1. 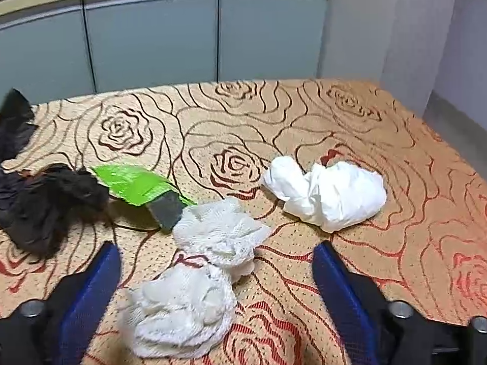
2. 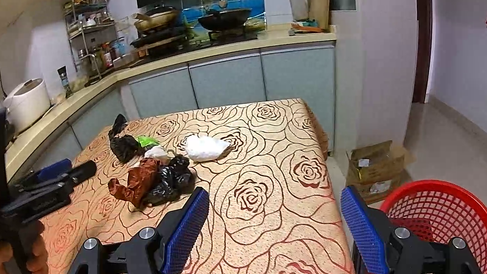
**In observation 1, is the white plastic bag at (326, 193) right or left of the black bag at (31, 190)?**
right

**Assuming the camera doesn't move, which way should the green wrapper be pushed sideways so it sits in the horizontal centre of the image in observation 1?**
right

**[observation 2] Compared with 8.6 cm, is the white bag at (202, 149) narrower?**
yes

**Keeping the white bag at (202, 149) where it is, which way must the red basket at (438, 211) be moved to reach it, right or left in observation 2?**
left

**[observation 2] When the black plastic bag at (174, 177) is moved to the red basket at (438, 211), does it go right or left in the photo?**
right

